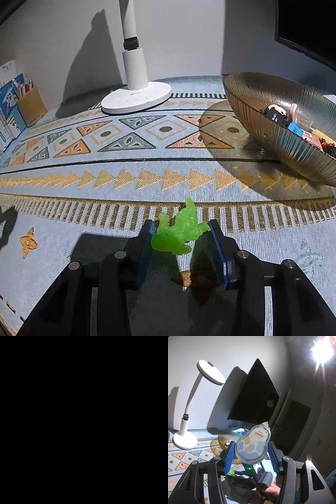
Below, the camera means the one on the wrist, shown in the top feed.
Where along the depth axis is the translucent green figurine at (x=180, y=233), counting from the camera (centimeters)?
I'd estimate 10.1 cm.

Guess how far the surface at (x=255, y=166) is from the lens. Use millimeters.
The depth is 165 mm.

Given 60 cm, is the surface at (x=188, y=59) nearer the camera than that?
Yep

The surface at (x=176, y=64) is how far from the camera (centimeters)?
About 34.8 cm.

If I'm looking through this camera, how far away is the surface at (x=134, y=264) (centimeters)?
Estimated at 6.9 cm.

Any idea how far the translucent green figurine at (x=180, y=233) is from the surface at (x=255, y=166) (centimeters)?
Roughly 12.2 cm in a straight line.

